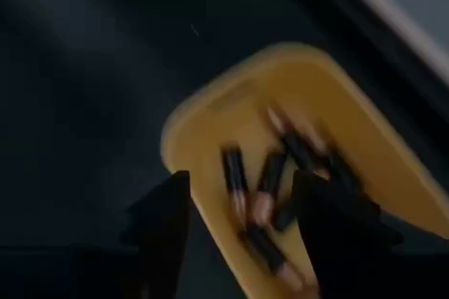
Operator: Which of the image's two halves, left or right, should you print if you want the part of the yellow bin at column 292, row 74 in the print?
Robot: right
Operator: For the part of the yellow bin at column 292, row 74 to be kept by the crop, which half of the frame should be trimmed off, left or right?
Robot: left
